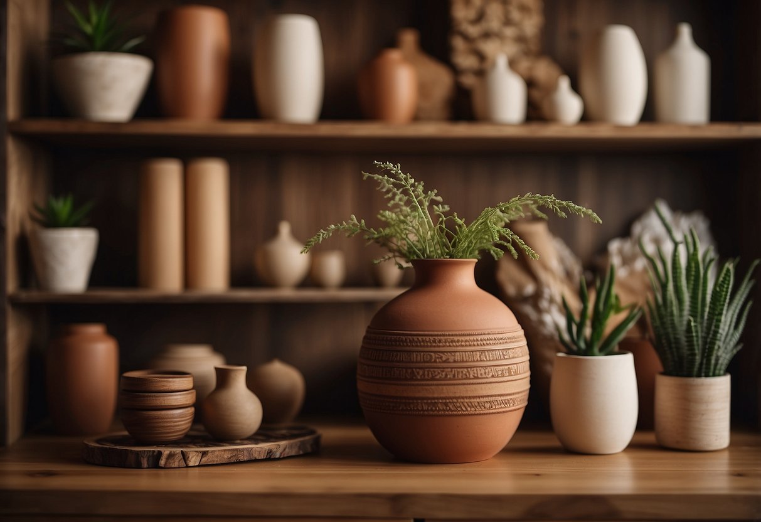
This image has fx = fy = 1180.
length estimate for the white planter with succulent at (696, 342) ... 0.3 m
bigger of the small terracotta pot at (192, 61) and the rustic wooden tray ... the rustic wooden tray
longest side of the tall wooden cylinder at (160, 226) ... 0.2 m
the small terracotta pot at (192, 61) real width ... 0.1 m
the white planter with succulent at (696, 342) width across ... 0.1 m
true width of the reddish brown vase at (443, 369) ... 0.2 m
